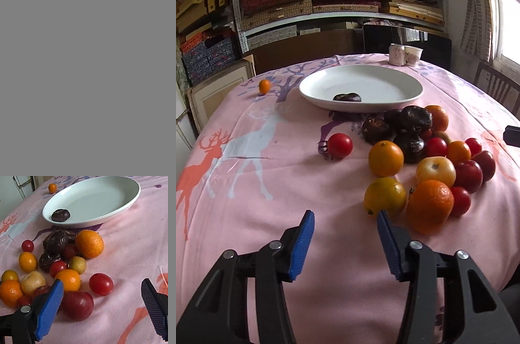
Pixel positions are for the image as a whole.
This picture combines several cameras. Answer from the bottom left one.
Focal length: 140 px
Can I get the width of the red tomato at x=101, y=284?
3.2 cm

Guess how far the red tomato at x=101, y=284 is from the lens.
16.8 cm

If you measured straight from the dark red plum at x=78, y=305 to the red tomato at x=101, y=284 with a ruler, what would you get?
4.0 cm

